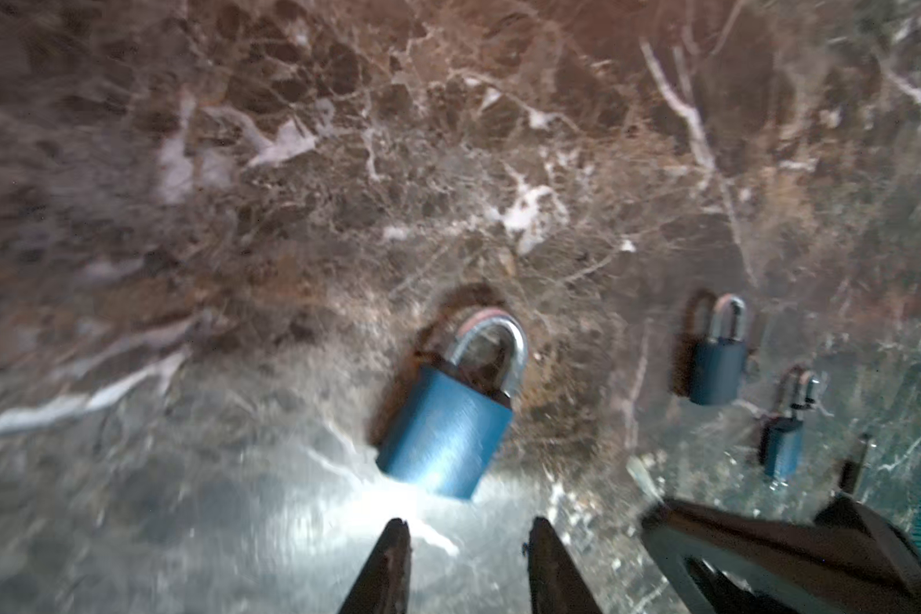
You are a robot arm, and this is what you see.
**Would a person carrying the smaller padlock at pixel 719,351 over to the larger blue padlock at pixel 441,443 have to move it toward the right or the left side of the photo?**
left

**Okay, so there's the larger blue padlock at pixel 441,443. Is the smaller padlock at pixel 719,351 closer to the camera than that, or farther?**
farther

